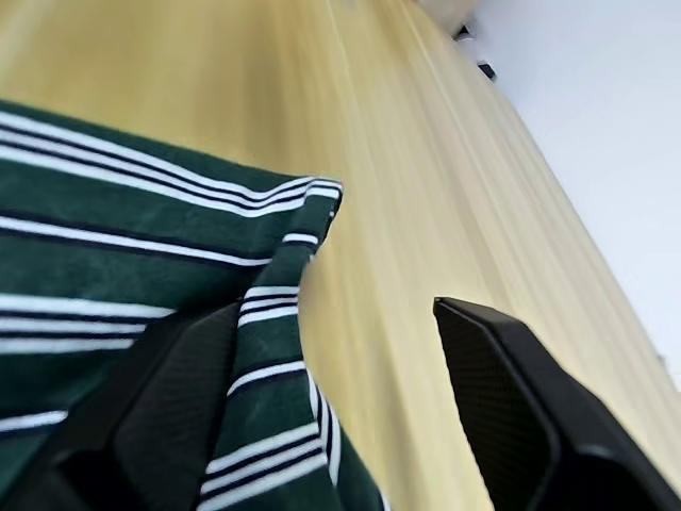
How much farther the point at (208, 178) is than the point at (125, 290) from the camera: 3.3 cm.
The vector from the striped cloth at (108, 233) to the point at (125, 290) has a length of 1.7 cm.
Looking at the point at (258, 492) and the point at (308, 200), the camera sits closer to the point at (258, 492).
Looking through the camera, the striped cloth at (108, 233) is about 8.4 cm away.
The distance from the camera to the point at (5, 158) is 7.7 cm.
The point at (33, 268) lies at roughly 7.2 cm from the camera.
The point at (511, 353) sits 6.2 cm from the camera.
